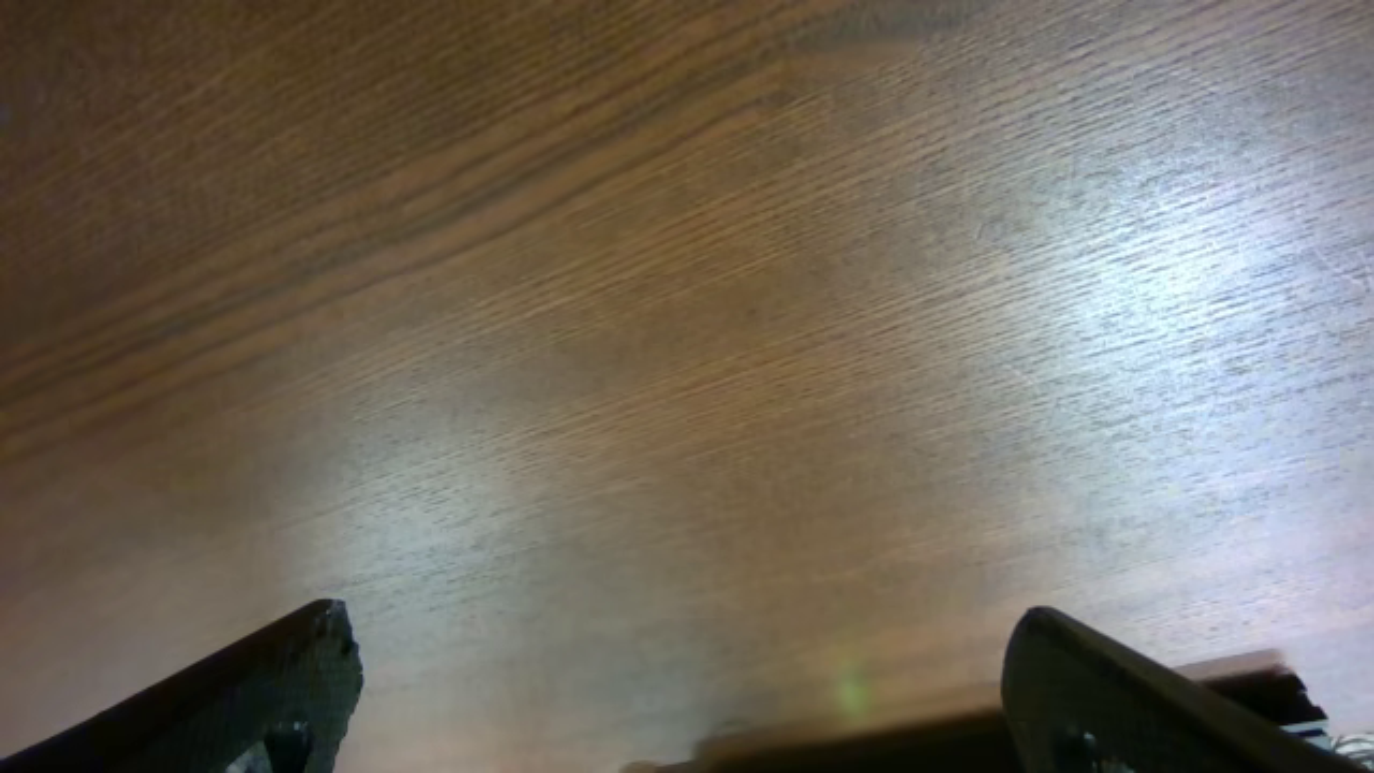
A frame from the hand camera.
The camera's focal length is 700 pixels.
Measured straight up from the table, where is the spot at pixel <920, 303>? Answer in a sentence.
Measured up from the table, the spot at pixel <920, 303> is at 0.0 cm.
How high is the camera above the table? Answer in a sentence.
The lens's height over the table is 19.3 cm.
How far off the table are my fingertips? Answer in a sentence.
The fingertips are 13.5 cm off the table.
